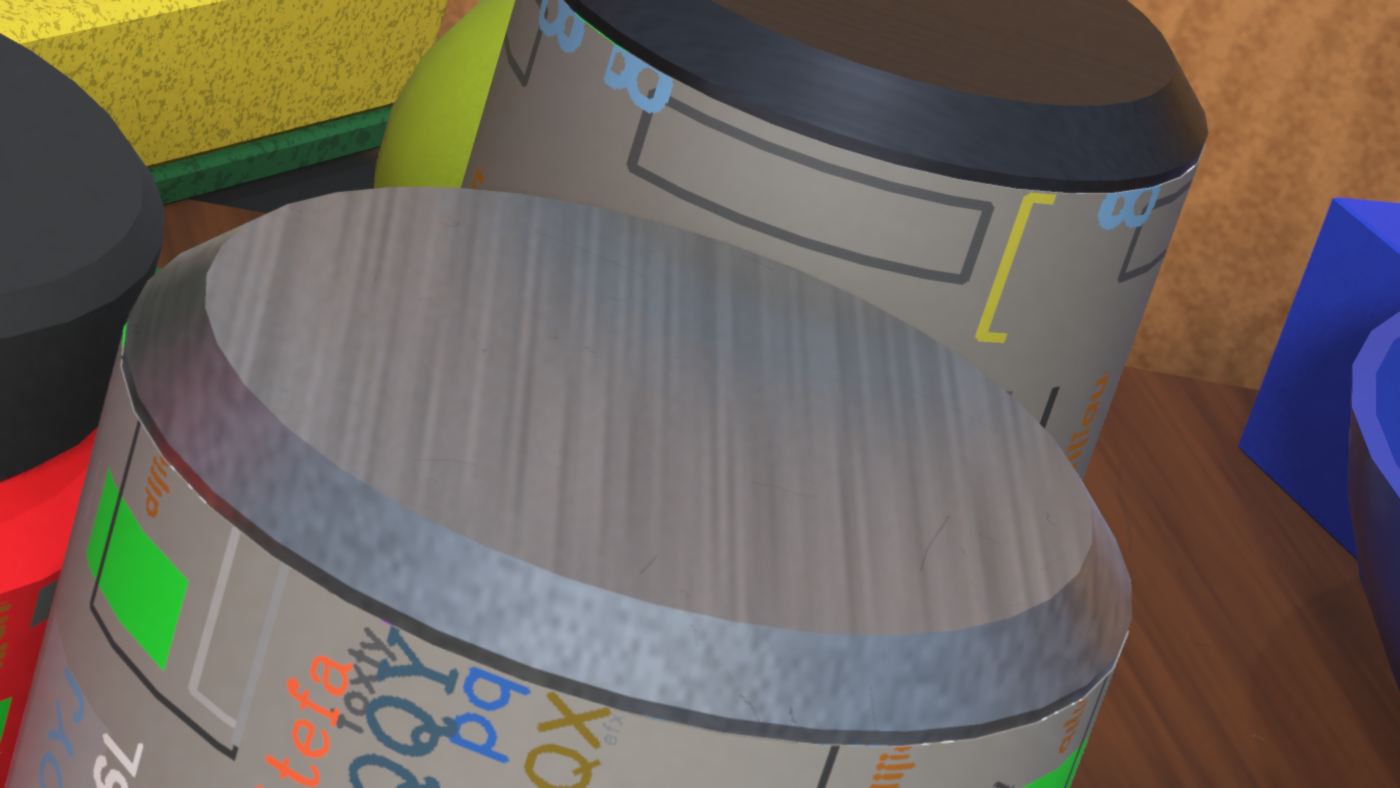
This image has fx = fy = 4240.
> I want to know how far the spot at pixel (x=1363, y=628) is from the camera. [inches]
22.6
> From where this photo was taken, how far away is the spot at pixel (x=305, y=455), in inches?
9.7
> Can you tell how far the spot at pixel (x=89, y=230) is from the camera, in inches?
11.1
